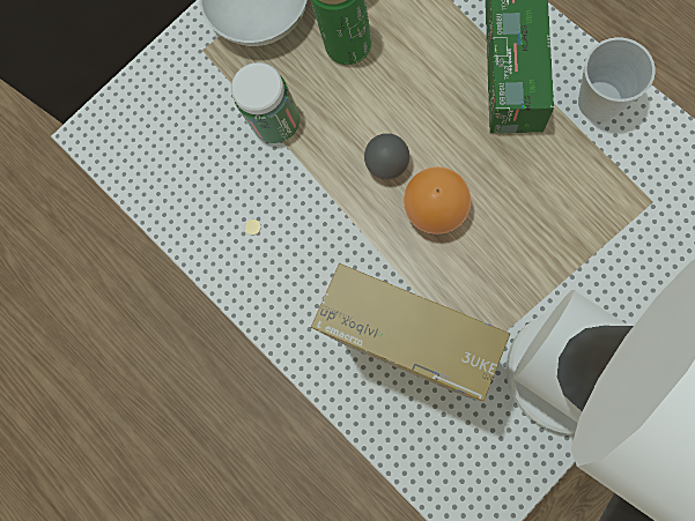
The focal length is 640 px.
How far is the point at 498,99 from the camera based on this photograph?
2.447 feet

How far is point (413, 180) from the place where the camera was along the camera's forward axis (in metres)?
0.752

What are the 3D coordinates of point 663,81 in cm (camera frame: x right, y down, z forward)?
(80.8, -45.9, 160.3)

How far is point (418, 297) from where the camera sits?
1.821 ft

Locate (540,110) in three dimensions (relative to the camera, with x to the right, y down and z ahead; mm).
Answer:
(226, -176, 742)

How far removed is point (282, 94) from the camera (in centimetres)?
75.9

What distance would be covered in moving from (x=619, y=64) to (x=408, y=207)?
313mm

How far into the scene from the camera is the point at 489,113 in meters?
0.809

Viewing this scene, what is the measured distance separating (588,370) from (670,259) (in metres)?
0.405

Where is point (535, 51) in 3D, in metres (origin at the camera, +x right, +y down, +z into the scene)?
(0.224, -0.248, 0.752)

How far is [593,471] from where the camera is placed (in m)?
0.234

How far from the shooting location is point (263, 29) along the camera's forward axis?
87.7 centimetres

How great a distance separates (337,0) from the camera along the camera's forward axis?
716mm

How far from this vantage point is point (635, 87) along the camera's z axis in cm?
75.8
